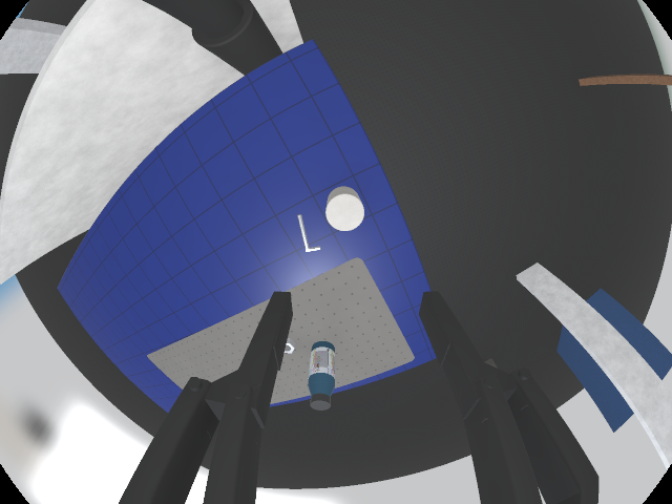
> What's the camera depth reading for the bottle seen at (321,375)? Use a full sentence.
The distance between the lens and the bottle seen at (321,375) is 13.5 inches.
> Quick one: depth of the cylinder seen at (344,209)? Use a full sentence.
The range from the camera to the cylinder seen at (344,209) is 10.4 inches.
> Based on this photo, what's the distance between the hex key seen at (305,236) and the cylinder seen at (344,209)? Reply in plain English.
Straight-line distance, the hex key seen at (305,236) to the cylinder seen at (344,209): 3.4 inches.
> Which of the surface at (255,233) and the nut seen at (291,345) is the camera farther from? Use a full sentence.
Of the surface at (255,233) and the nut seen at (291,345), the more distant from the viewpoint is the nut seen at (291,345).
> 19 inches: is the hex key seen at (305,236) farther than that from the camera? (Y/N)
N
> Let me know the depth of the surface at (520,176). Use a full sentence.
The camera sees the surface at (520,176) at a depth of 40.0 inches.
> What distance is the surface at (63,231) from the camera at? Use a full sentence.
The z-distance from the camera to the surface at (63,231) is 16.0 inches.
